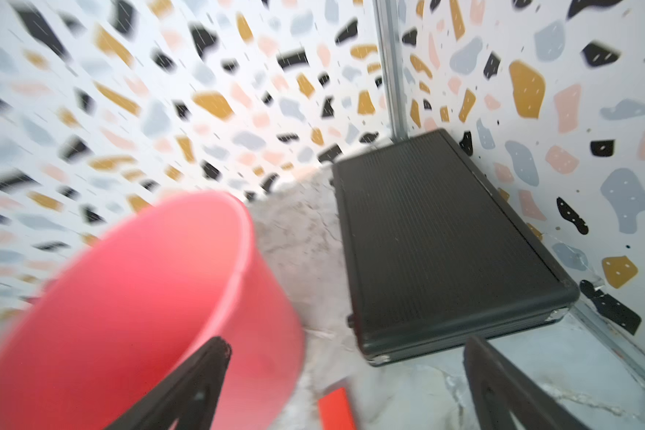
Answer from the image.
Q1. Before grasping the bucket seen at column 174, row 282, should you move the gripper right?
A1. No.

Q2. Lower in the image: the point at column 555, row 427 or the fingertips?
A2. The point at column 555, row 427.

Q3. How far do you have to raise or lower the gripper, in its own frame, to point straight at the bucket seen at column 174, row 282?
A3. Down by 124 millimetres.

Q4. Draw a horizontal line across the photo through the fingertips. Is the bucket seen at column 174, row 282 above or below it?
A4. Above.

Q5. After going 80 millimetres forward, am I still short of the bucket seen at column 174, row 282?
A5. Yes.

